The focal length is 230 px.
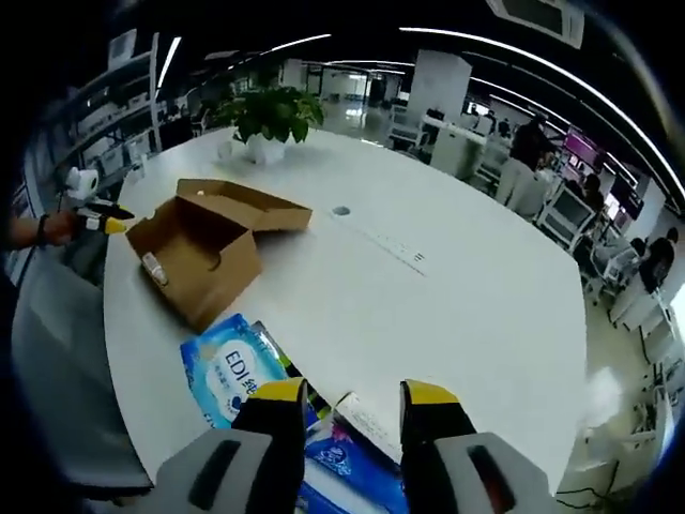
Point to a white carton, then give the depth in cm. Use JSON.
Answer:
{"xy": [370, 423], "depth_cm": 17.8}

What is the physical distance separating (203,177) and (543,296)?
111.0 cm

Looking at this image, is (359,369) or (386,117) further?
(386,117)

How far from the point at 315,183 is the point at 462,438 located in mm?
665

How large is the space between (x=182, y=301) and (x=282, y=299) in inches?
6.10

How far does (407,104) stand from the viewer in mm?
3876

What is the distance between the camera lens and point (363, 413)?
7.26 inches

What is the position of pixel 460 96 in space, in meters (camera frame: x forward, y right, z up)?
(3.272, 2.291, 3.795)

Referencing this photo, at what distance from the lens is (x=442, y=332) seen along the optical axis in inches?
12.91

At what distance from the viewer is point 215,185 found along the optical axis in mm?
473

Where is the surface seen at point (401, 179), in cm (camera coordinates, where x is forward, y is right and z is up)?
(71.5, 16.8, 33.0)

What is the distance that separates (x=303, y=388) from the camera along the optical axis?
0.096 meters

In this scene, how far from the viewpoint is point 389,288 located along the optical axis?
378mm

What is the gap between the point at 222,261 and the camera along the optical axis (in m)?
0.271

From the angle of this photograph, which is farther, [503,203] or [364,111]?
[364,111]

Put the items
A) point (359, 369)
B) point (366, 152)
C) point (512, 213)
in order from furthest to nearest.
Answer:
point (366, 152), point (512, 213), point (359, 369)

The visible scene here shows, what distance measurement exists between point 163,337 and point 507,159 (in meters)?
3.011

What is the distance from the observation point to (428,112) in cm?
374.5
